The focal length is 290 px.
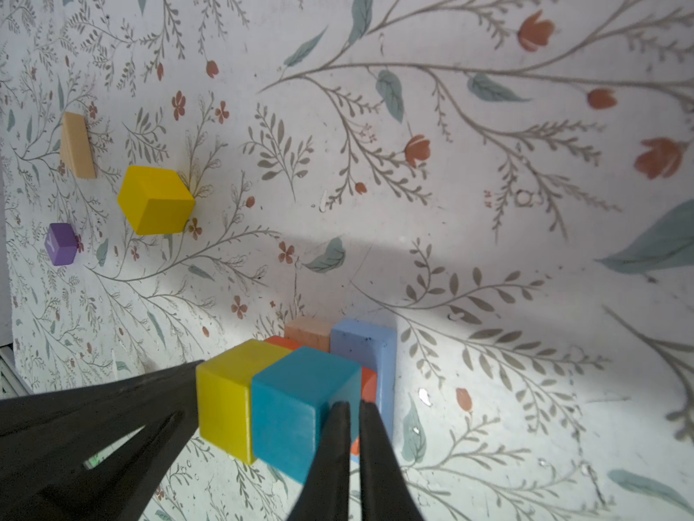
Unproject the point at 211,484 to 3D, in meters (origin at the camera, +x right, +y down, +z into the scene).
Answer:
(-0.105, 0.163, 0.233)

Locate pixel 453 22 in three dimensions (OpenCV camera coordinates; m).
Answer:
(0.042, -0.087, 0.111)

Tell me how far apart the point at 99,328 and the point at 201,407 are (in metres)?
0.266

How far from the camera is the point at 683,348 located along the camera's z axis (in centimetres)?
8.9

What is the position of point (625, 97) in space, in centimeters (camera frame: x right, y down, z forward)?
(8.9, -4.9, 8.9)

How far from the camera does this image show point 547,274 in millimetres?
105

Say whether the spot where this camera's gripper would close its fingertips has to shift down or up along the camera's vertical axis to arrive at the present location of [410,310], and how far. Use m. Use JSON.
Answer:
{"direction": "up", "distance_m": 0.027}

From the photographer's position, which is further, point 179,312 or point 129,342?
point 129,342

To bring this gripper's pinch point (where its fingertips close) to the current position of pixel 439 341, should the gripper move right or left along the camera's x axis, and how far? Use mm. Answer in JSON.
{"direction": "right", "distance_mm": 39}

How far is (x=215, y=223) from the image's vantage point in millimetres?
196

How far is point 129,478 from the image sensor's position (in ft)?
0.383

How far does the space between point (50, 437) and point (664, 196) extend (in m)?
0.203

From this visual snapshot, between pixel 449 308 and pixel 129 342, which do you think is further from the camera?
pixel 129 342

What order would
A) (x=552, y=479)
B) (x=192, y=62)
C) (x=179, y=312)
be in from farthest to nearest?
(x=179, y=312), (x=192, y=62), (x=552, y=479)

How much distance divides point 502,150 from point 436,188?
0.090 feet

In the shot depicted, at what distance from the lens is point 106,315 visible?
0.957ft

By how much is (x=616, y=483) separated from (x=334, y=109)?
181 millimetres

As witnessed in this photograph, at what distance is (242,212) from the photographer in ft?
0.595

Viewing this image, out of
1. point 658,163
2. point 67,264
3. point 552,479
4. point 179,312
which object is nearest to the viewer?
point 658,163

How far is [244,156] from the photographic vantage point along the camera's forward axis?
6.91 inches

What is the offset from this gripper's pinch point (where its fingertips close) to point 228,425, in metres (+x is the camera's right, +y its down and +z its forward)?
(-0.046, 0.009, 0.016)

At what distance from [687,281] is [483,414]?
0.081 metres

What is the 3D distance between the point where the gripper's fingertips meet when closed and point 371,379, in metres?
0.030

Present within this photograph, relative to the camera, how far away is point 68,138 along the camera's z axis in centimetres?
26.1

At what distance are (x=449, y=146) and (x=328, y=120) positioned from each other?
6.2 centimetres

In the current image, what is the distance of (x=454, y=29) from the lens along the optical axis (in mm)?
111

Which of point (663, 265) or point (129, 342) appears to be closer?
point (663, 265)
